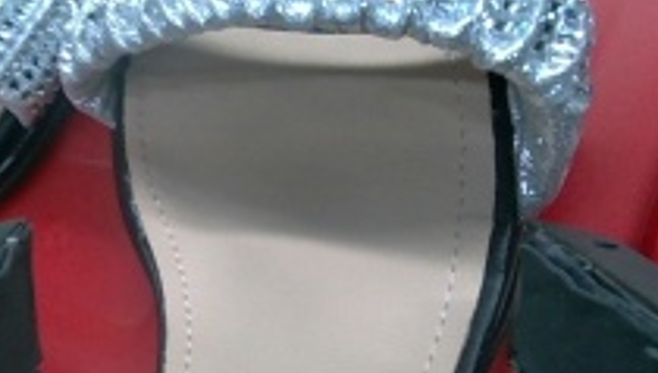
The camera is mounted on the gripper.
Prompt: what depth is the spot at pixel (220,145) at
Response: 17.5 cm.

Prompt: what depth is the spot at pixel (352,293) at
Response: 15.9 cm.

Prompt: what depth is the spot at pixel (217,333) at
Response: 15.8 cm.

